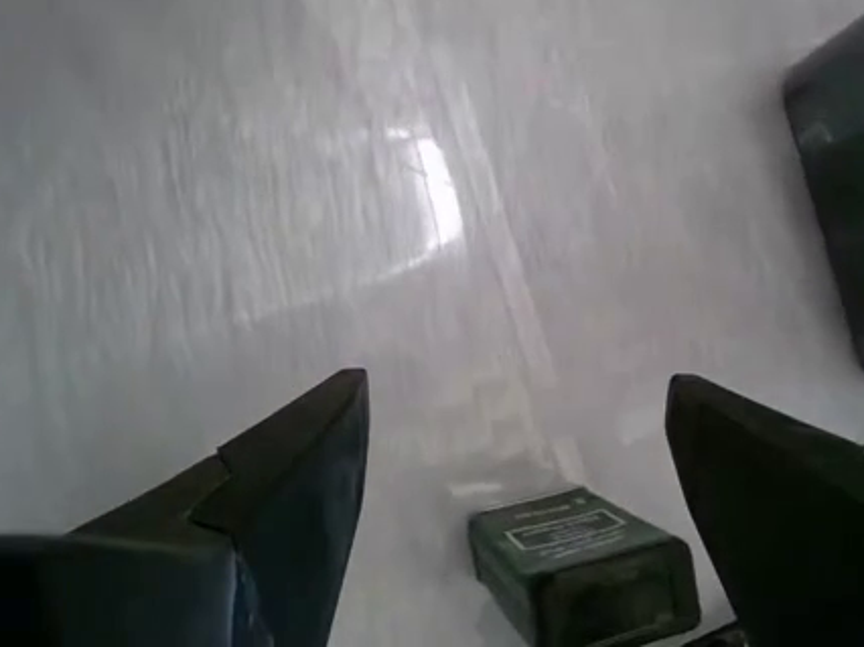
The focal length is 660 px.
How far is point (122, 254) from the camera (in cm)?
26.0
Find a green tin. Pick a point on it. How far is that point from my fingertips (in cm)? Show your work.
Where the fingertips would meet: pixel (522, 397), depth ≈ 10.9 cm
Green tin: pixel (585, 564), depth ≈ 21.5 cm
Forward = object depth - fingertip depth = 21.5 - 10.9 = 10.6 cm
Right of the fingertips ≈ 3.1 cm
Down from the fingertips ≈ 7.4 cm
Distance = √(forward² + right² + down²) = √(10.6² + 3.1² + 7.4²) = 13.3 cm
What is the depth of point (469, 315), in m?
0.293
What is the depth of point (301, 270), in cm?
27.6
